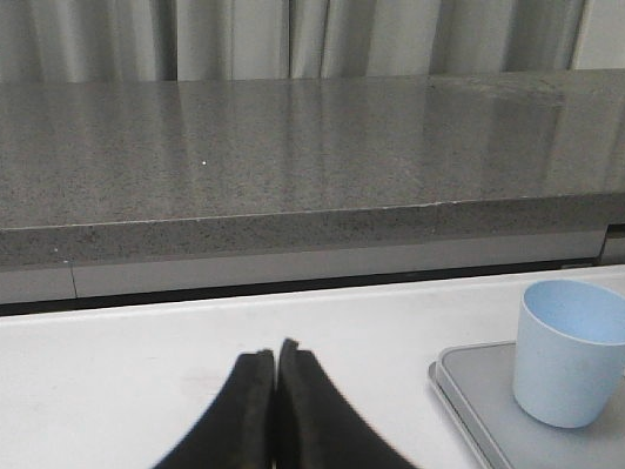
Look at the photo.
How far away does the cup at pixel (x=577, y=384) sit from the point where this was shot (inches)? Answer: 15 inches
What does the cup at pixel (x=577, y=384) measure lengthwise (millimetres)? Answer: 100 millimetres
